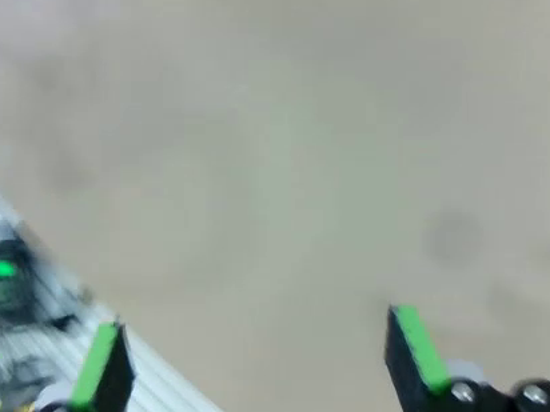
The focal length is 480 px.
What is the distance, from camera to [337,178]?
14.20 inches

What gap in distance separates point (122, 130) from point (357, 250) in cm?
25.1

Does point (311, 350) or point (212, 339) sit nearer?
point (311, 350)

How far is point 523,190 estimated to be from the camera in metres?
0.305

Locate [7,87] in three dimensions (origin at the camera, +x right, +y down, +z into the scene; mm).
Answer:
(-335, -145, 525)

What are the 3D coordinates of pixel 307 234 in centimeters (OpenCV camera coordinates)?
(2.5, 2.2, 36.9)

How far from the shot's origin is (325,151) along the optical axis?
1.197ft

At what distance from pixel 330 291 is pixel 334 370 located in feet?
0.205

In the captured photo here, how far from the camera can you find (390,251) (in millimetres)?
343

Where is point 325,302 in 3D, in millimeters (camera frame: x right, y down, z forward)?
(38, 74, 362)

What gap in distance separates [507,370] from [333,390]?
13.4cm

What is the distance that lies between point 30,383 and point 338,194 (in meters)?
0.578

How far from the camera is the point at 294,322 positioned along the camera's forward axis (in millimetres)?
371

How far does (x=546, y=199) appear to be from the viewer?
0.299 metres

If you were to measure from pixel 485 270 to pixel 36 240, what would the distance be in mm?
451

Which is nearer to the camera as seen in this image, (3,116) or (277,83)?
(277,83)

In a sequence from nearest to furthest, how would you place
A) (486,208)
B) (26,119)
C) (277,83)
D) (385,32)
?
1. (486,208)
2. (385,32)
3. (277,83)
4. (26,119)

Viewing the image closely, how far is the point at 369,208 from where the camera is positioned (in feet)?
1.150

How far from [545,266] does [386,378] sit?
0.142 m

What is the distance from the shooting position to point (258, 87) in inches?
15.26

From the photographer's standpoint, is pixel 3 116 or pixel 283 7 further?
pixel 3 116

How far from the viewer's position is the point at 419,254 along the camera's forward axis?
0.335 metres

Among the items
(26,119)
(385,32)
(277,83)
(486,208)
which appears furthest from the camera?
(26,119)
